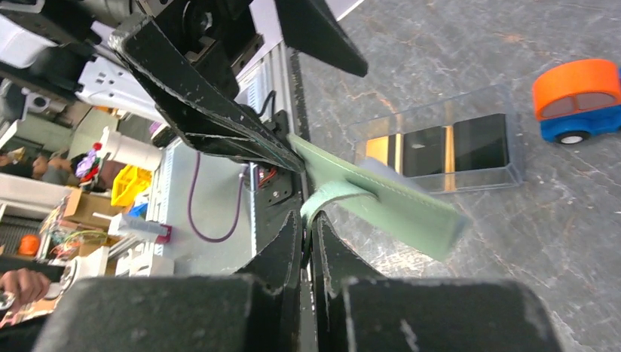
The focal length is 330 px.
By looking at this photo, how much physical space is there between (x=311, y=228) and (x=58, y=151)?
17.994ft

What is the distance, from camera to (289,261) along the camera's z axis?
0.286 feet

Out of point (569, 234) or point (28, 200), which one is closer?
point (569, 234)

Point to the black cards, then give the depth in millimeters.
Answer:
(476, 142), 383 millimeters

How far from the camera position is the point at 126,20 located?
15.0cm

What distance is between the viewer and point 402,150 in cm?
44.6

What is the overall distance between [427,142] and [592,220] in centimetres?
18.9

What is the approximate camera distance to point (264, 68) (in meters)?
0.785

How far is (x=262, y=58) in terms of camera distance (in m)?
0.808

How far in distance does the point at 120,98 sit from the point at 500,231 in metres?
0.500

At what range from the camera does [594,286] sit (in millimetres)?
283

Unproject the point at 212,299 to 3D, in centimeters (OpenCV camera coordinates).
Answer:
(-1.0, 1.2, 3.2)

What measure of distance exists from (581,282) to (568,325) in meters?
0.040

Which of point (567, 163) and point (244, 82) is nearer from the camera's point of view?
point (567, 163)

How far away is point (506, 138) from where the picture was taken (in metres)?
0.360

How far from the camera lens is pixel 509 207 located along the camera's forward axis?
0.347m

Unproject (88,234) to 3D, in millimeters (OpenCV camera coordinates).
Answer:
(-2009, 532, 2926)

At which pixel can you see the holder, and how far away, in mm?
[401, 208], 169 mm

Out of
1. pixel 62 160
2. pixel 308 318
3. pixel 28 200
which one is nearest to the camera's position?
pixel 308 318
